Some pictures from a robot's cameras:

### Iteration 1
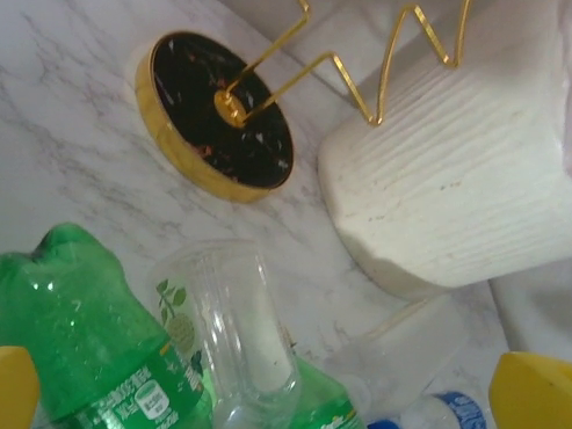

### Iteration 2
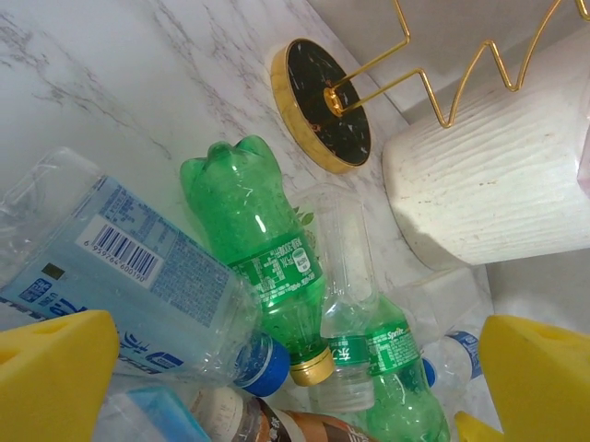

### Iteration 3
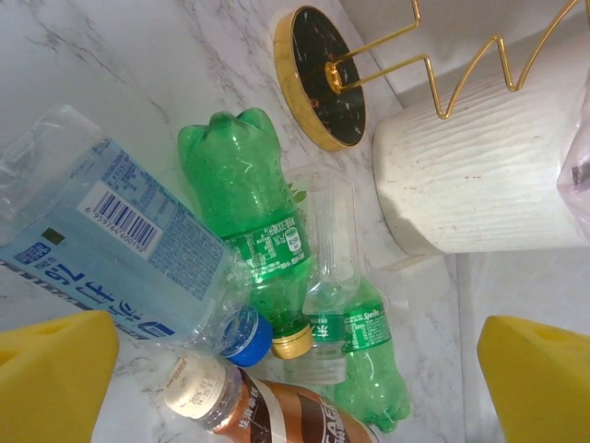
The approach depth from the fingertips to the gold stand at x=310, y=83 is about 0.301 m.
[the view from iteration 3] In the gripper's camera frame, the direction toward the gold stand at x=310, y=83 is up.
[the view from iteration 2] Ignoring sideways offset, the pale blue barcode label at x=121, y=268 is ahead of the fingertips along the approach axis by 0.042 m.
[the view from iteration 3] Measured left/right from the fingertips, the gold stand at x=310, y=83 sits 0.010 m right.
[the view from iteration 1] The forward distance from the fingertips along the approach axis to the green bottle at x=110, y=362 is 0.065 m.
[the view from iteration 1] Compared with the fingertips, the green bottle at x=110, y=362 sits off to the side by 0.062 m left.
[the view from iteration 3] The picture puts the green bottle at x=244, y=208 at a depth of 0.209 m.
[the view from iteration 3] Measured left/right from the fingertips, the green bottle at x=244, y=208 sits 0.031 m left.
